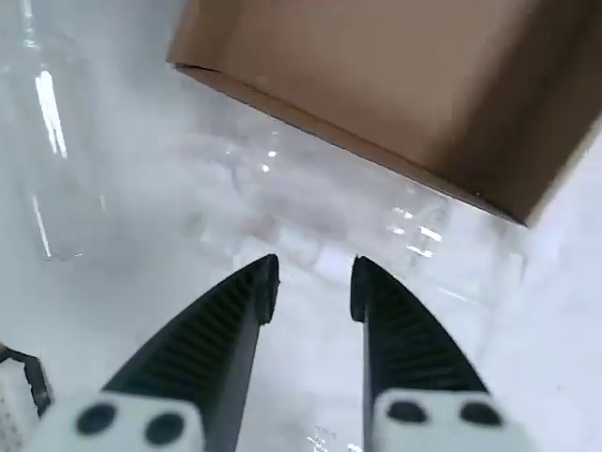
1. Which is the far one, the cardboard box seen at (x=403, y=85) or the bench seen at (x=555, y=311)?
The bench is deeper.
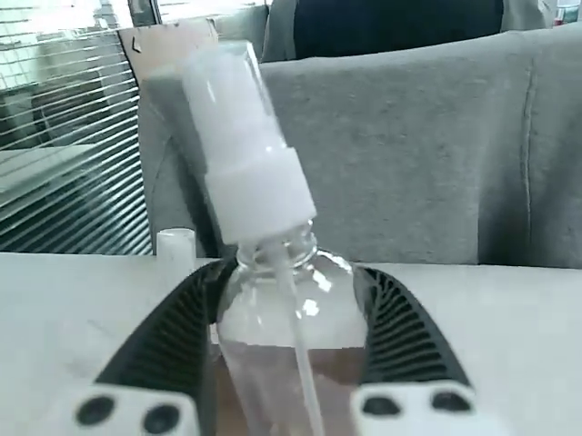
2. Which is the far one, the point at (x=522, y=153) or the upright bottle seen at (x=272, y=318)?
The point at (x=522, y=153) is deeper.
